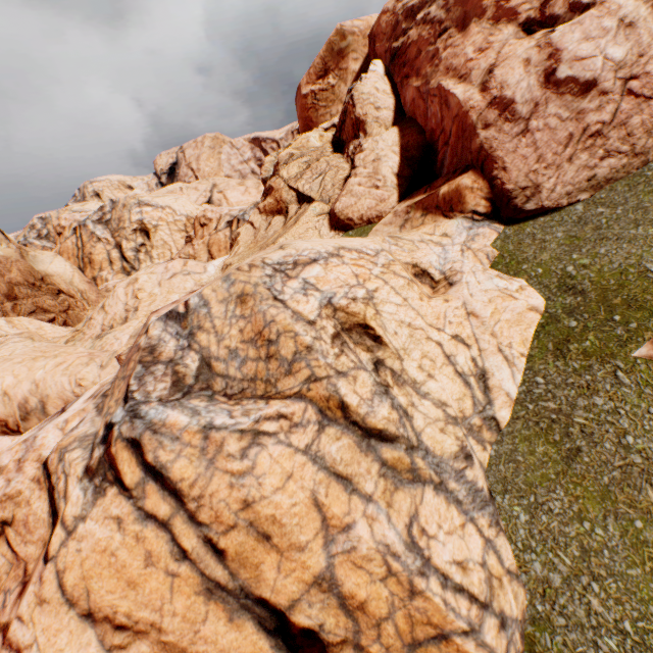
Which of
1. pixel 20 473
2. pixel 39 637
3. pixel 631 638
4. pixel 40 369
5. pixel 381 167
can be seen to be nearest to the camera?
pixel 631 638

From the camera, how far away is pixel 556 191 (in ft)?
16.1

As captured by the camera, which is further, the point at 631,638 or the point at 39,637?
the point at 39,637

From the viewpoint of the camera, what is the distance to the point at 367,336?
11.6ft

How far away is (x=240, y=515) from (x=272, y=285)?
2193 millimetres

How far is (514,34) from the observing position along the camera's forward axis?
538cm

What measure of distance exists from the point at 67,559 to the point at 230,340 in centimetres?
246

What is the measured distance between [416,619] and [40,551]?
379 cm

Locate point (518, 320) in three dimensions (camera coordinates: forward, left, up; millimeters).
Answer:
(4176, -2460, 72)

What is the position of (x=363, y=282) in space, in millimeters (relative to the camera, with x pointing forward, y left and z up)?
(3812, -435, 518)

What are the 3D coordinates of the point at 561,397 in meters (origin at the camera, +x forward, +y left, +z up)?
(3.53, -2.54, -0.77)

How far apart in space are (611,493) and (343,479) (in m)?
2.42

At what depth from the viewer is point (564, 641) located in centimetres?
260

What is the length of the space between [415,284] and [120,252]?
4566cm

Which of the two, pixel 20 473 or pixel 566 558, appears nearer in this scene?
pixel 566 558

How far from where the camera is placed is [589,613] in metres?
2.62

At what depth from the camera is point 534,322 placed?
13.7 feet

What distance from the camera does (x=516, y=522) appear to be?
10.4ft

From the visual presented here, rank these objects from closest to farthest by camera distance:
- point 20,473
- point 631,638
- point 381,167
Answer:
1. point 631,638
2. point 20,473
3. point 381,167

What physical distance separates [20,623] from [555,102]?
900 centimetres

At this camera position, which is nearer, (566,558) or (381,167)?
(566,558)

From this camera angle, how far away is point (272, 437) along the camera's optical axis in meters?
2.90

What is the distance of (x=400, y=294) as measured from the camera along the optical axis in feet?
13.0
